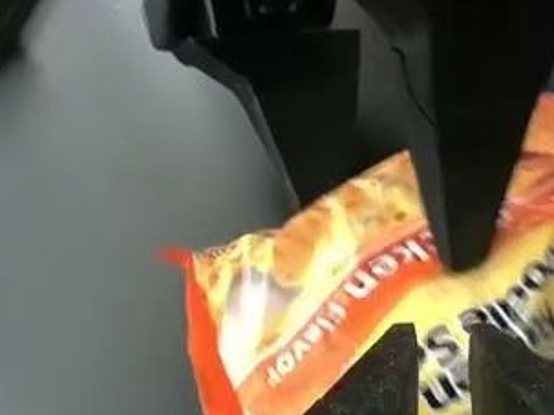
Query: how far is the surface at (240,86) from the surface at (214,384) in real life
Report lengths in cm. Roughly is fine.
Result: 9 cm.
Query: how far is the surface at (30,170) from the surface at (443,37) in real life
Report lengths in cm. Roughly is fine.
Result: 24 cm.
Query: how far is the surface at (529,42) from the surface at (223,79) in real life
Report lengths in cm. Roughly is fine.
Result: 11 cm.
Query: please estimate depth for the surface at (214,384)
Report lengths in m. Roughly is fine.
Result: 0.15 m.
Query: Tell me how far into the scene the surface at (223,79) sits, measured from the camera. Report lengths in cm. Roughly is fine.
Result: 20 cm.
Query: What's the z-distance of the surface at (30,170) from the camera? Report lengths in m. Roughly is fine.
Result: 0.30 m.
